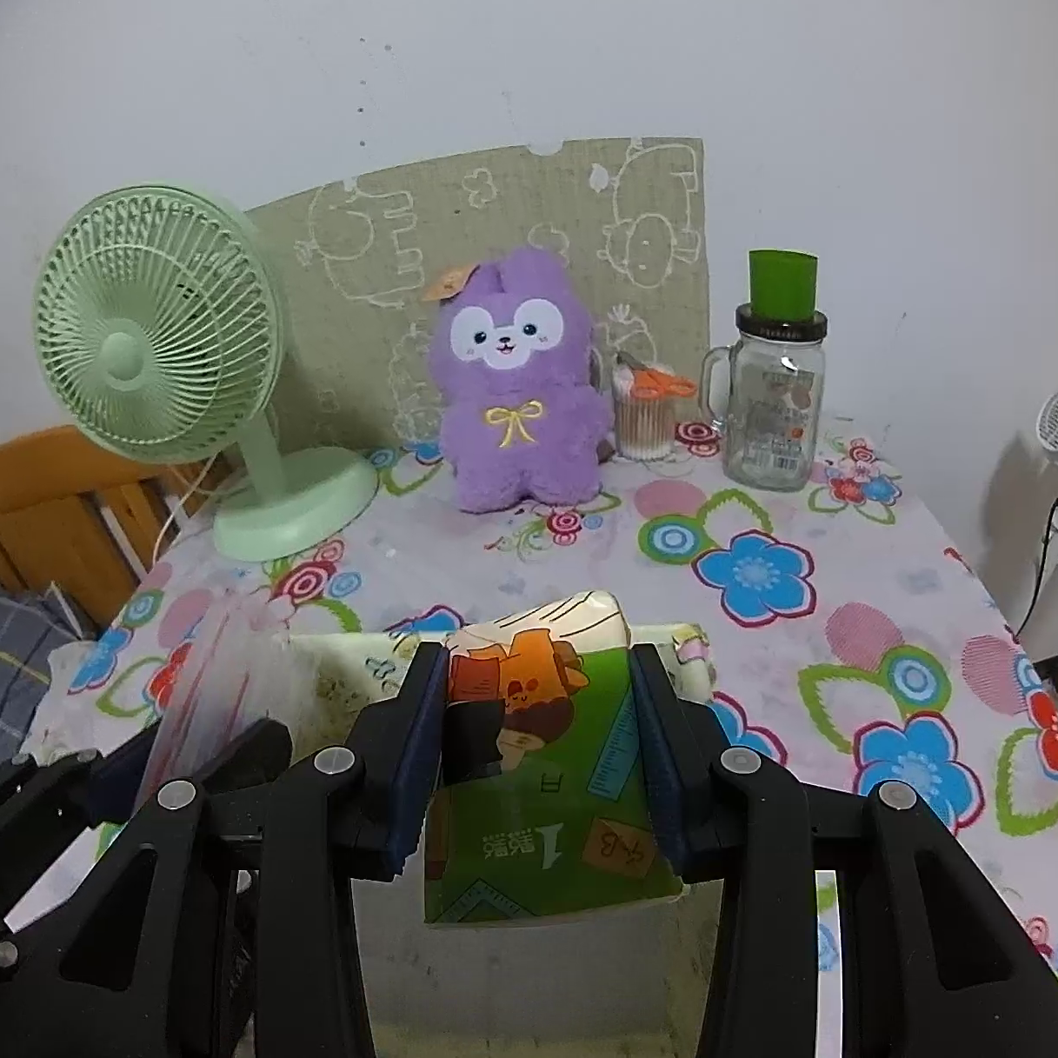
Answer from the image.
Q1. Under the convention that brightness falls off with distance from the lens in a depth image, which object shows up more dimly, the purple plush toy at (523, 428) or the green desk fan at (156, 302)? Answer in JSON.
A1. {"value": "the purple plush toy"}

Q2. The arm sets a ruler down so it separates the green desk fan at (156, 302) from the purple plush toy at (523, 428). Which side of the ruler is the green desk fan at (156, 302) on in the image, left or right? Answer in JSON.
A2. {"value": "left"}

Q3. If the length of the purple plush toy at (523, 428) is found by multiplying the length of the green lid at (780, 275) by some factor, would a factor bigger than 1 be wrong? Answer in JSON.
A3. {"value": "no"}

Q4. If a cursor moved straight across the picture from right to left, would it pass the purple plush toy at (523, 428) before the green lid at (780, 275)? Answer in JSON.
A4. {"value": "no"}

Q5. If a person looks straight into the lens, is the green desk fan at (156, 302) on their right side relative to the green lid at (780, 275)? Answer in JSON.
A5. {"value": "yes"}

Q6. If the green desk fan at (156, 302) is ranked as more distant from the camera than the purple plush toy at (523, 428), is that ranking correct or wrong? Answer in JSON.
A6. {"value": "wrong"}

